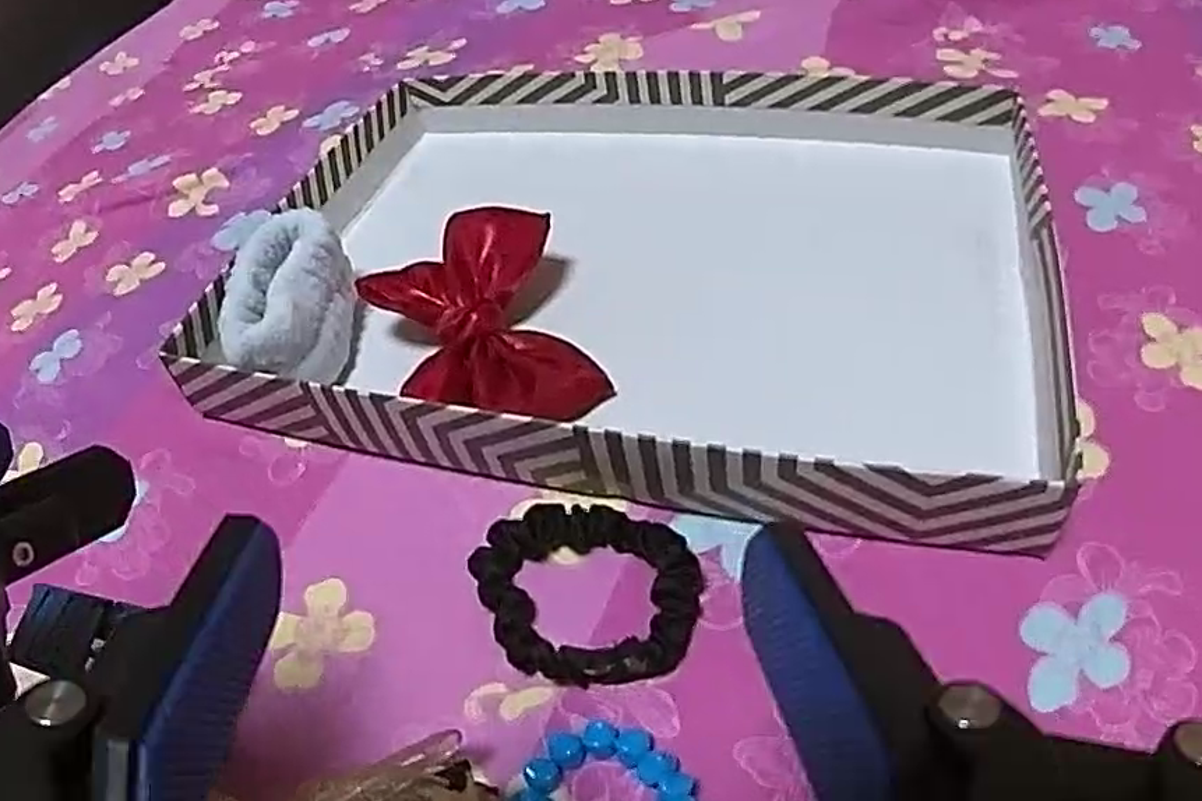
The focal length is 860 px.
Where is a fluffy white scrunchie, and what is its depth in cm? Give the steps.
Location: (289, 296)
Edges: (228, 284), (357, 301)
Size in pixels = sqrt((357 - 228)^2 + (301 - 284)^2) = 130 px
True size: about 5.3 cm
Distance = focal length * true size / size in pixels = 860 * 5.3 / 130 = 35.1 cm
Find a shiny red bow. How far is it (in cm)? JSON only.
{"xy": [490, 366], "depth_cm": 30.7}
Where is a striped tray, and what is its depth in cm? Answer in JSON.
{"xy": [592, 461], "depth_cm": 25.4}
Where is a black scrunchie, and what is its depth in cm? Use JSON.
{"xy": [592, 529], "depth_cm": 25.7}
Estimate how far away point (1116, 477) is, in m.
0.220
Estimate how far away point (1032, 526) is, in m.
0.201
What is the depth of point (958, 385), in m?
0.265
